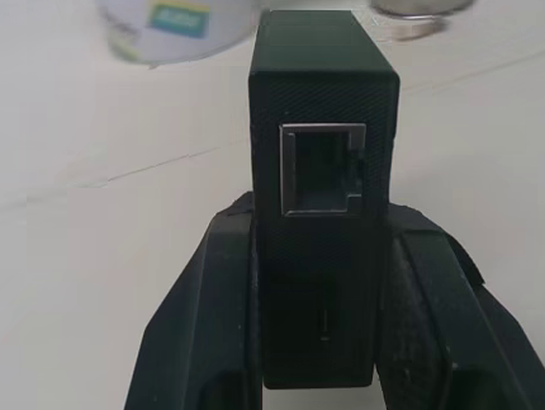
Input: Not the pixel distance, the real one: how far is pixel (157, 378) from the small black box at (323, 231)?
Output: 0.03 metres
Input: Out of pixel (326, 310) and pixel (157, 378), which one is the farther away?
Output: pixel (326, 310)
Input: depth of the small black box at (323, 231)
Output: 0.08 metres
